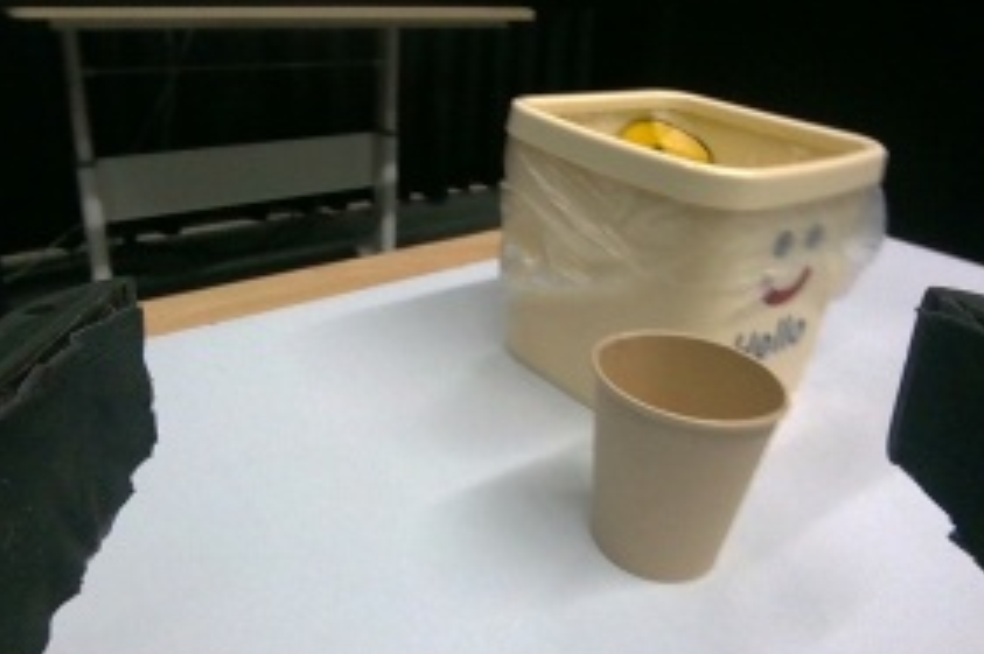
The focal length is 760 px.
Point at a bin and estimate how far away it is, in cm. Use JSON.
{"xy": [712, 250], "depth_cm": 34.4}
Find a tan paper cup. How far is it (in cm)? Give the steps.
Pixel: (656, 494)
Opposite edges: (689, 337), (689, 578)
Apparent span = 578 − 337 = 241 px
Real span ≈ 9.8 cm
Depth = focal length × real span ÷ apparent span = 760 × 9.8 ÷ 241 = 30.9 cm
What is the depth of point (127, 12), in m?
1.158
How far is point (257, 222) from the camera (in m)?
2.433
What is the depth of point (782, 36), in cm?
103.1
